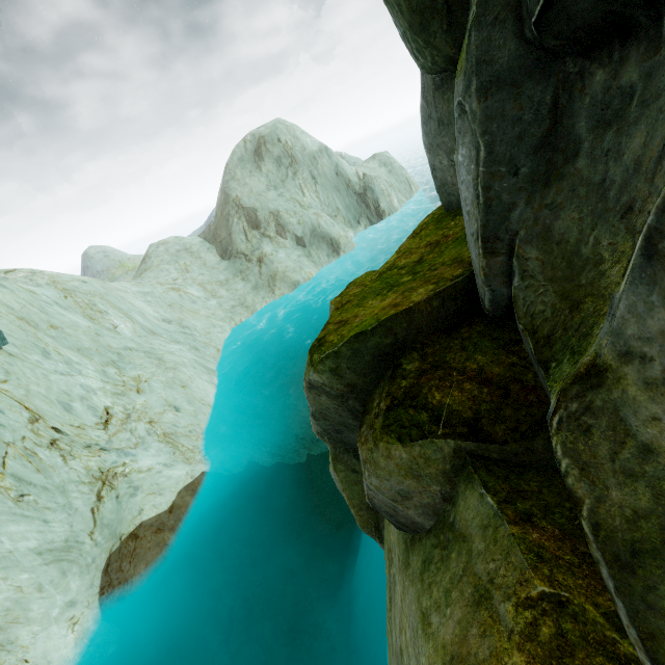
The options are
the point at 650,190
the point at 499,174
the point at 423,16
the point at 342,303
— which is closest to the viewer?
the point at 650,190

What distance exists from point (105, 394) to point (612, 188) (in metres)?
17.9

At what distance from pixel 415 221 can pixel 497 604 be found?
4185 centimetres

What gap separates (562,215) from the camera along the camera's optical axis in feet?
10.9

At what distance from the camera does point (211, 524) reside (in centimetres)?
1259

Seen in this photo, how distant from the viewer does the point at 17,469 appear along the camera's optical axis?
11242 mm

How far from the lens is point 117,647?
984cm

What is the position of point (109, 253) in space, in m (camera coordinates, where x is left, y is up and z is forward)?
(34.48, 12.30, 51.44)

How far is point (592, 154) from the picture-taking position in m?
2.94

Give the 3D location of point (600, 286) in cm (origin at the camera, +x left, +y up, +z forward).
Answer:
(-234, 40, 291)

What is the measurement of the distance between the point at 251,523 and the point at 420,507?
38.6 feet

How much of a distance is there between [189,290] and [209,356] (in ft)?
27.4

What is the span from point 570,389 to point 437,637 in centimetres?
308

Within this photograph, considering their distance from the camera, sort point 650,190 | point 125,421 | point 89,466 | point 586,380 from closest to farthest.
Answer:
point 586,380 < point 650,190 < point 89,466 < point 125,421

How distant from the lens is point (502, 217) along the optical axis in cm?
385

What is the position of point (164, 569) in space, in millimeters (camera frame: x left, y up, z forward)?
(5524, -7816, 10945)

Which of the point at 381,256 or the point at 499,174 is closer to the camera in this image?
the point at 499,174

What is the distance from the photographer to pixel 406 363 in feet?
16.7

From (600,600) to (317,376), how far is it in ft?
13.4

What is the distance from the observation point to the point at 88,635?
32.5 feet

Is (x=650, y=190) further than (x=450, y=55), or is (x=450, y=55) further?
(x=450, y=55)

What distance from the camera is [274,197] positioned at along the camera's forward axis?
32906mm

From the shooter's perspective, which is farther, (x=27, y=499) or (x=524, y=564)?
(x=27, y=499)
